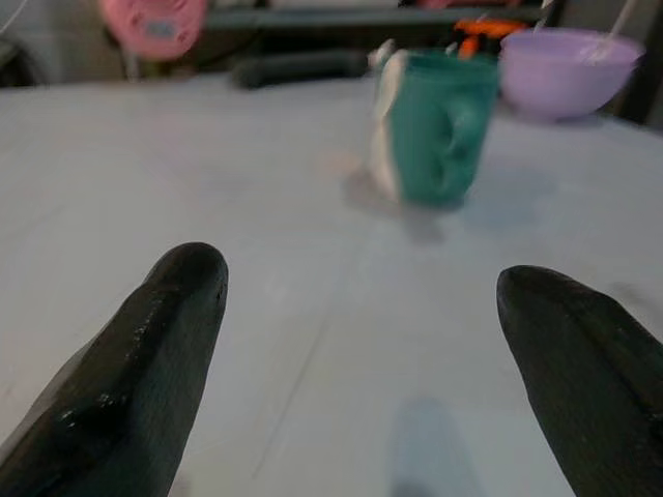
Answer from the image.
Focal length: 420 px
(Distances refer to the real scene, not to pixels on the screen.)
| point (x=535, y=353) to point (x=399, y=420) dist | 11.2 cm |
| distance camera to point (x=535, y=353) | 8.5 cm |
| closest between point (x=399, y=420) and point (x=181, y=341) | Point (x=181, y=341) |
